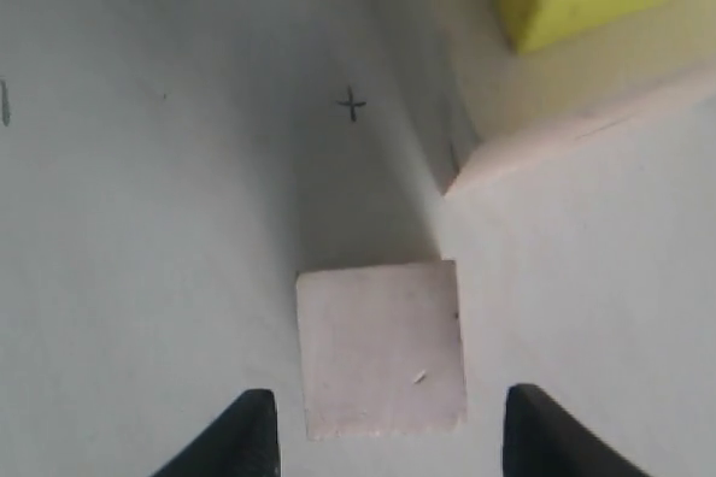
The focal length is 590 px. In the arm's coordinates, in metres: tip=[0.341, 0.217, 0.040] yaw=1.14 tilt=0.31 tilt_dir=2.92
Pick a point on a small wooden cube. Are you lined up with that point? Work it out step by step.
Small wooden cube: at (382, 349)
Going straight down, the gripper lands at: (394, 403)
Error right in the picture ≈ -0.003 m
Error up in the picture ≈ 0.012 m
Picture right, in the arm's axes = (cos(yaw), sin(yaw)) = (cos(1.14), sin(1.14)) = (0.418, 0.909)
Picture up, in the arm's axes = (-sin(yaw), cos(yaw)) = (-0.909, 0.418)
Move = error right × picture right + error up × picture up = -0.003 × (0.418, 0.909) + 0.012 × (-0.909, 0.418) = (-0.012, 0.002) m
Goal = tip + move = (0.341, 0.217) + (-0.012, 0.002) = (0.329, 0.219) m
Distance to move = √((-0.012)² + 0.002²) = 0.012 m
Lined up (within 0.02 m)? 0.012 < 0.02, so yes
